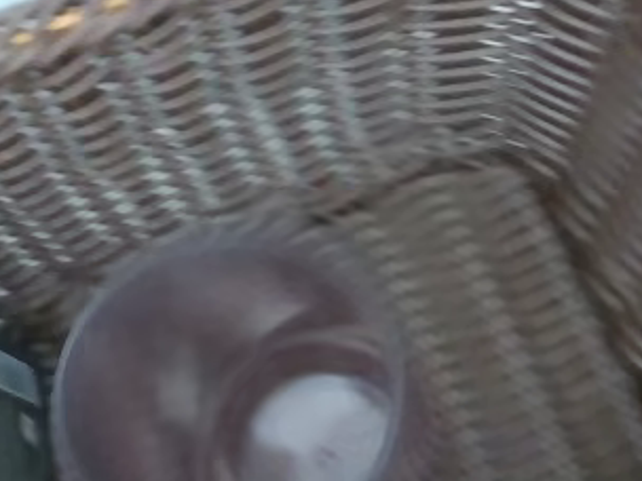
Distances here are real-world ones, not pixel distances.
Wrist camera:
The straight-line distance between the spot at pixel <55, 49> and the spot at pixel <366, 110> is 3 inches.
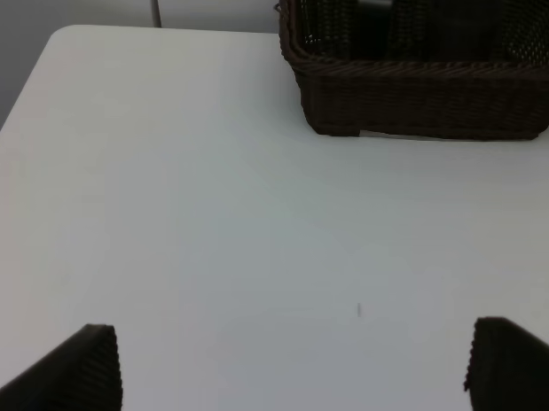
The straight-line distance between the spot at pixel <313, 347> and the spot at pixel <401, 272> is 4 inches.
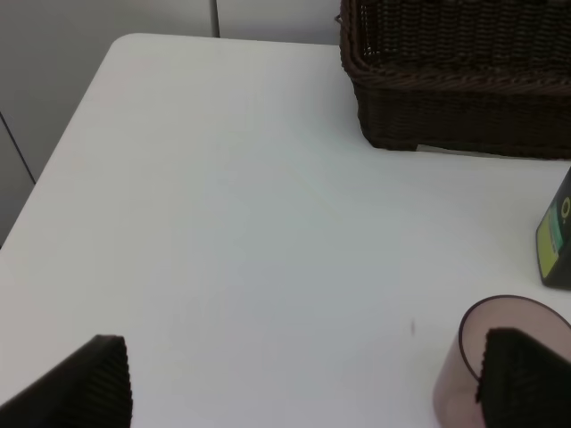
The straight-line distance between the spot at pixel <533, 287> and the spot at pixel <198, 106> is 14 inches.
